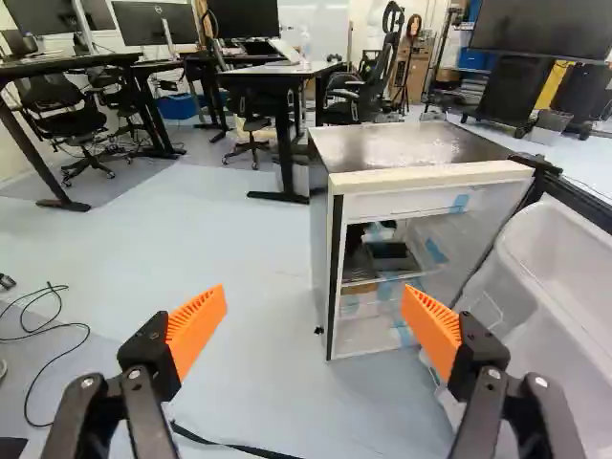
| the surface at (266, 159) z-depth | 2.5 metres |
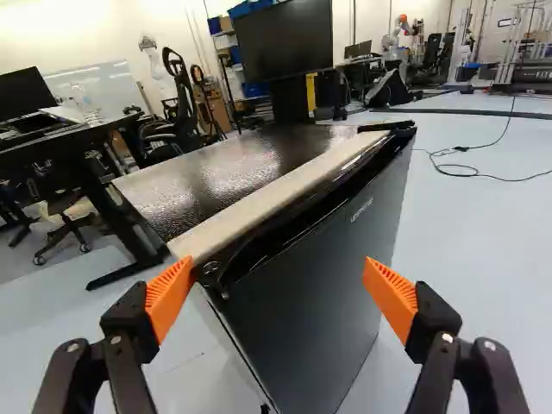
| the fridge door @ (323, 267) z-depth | 0.3 metres |
